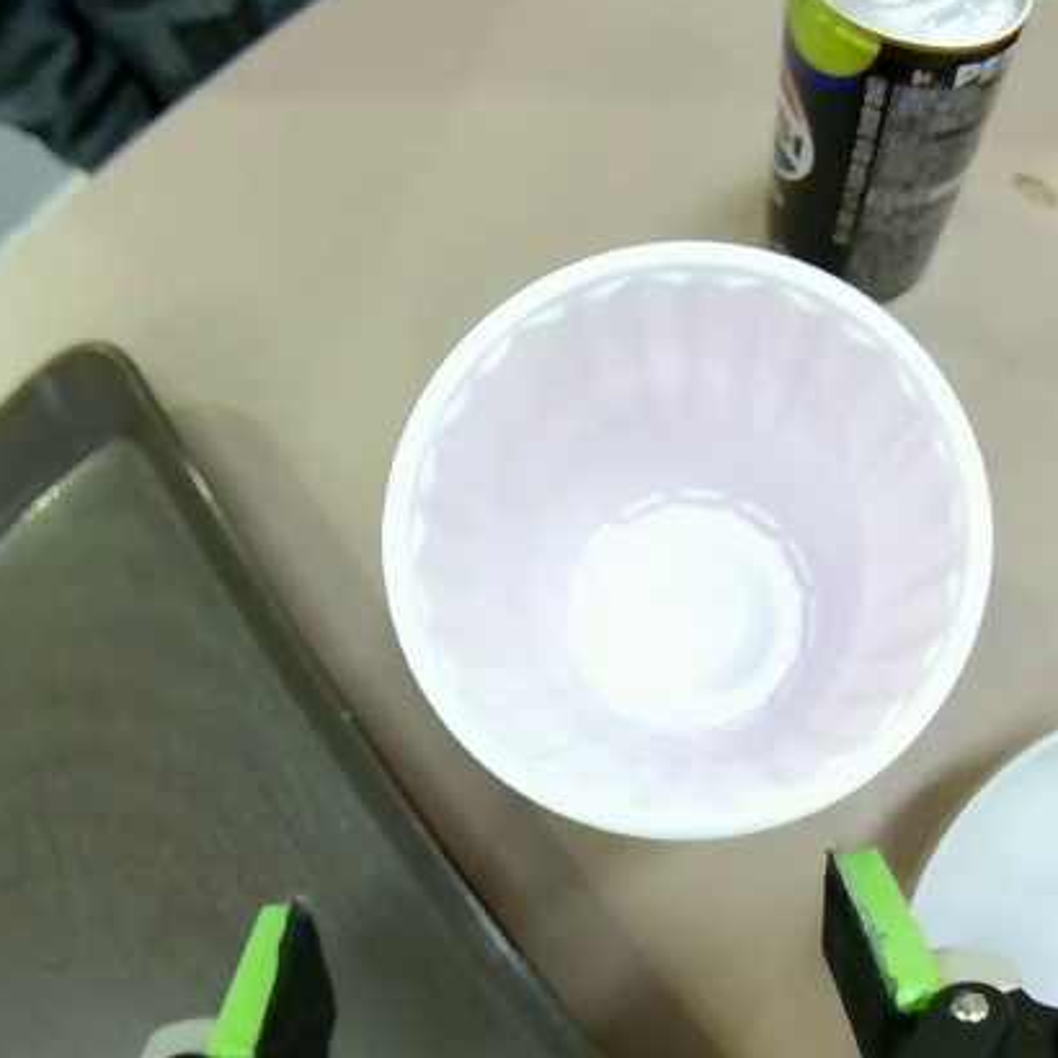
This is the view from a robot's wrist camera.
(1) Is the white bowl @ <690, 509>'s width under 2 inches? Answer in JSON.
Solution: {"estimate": false}
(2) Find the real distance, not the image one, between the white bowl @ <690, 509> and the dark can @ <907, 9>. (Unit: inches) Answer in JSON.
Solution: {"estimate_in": 5.2}
